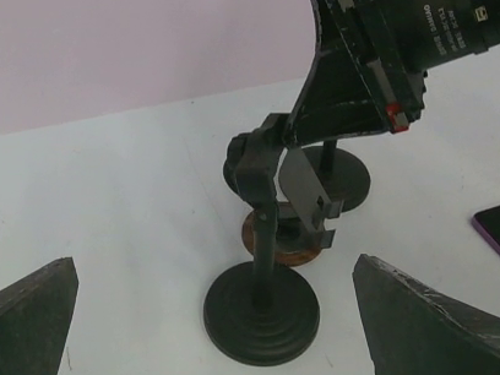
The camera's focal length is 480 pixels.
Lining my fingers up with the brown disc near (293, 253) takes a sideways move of 0.078m right.
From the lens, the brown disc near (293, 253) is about 0.511m away.
